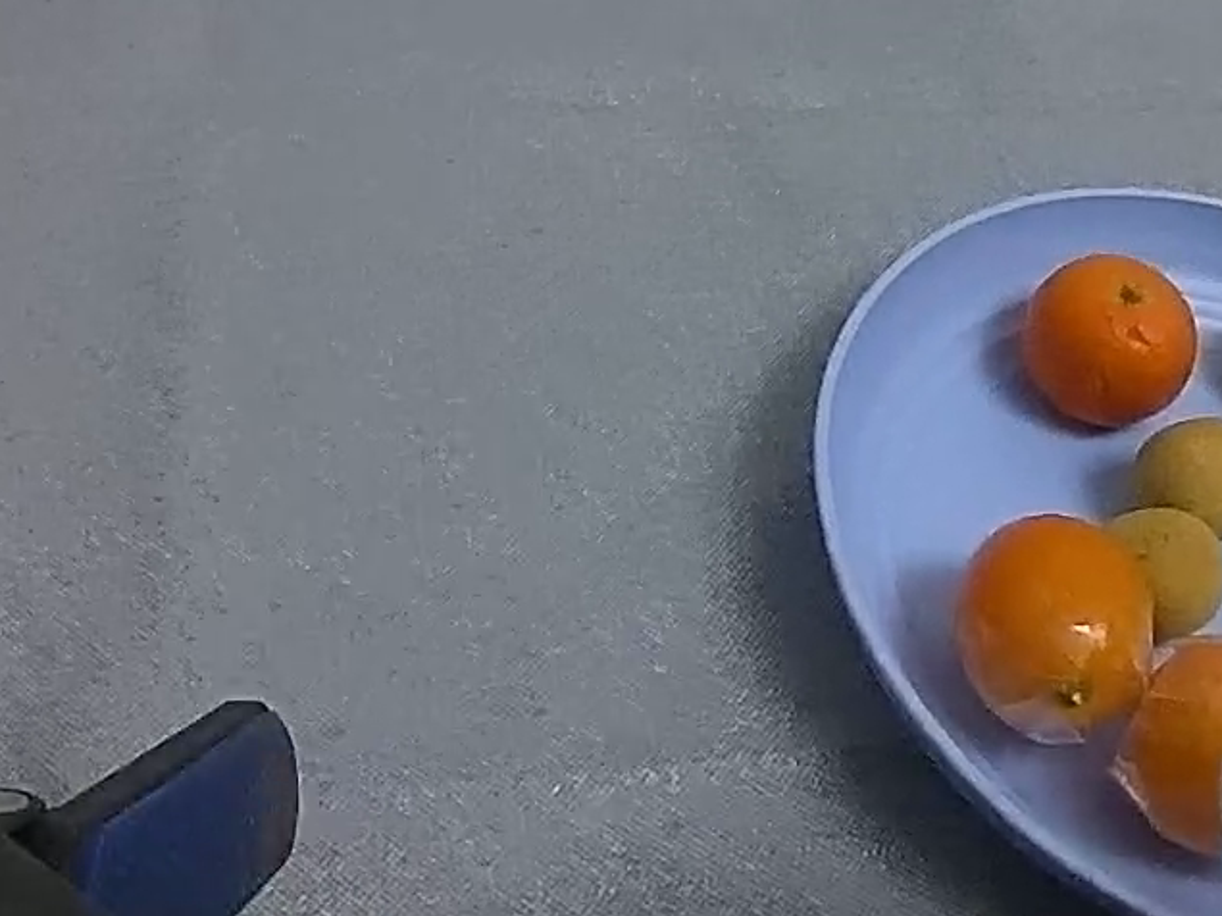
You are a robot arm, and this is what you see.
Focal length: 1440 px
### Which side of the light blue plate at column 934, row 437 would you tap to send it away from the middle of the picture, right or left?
Left

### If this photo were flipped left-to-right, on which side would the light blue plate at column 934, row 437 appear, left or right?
Left

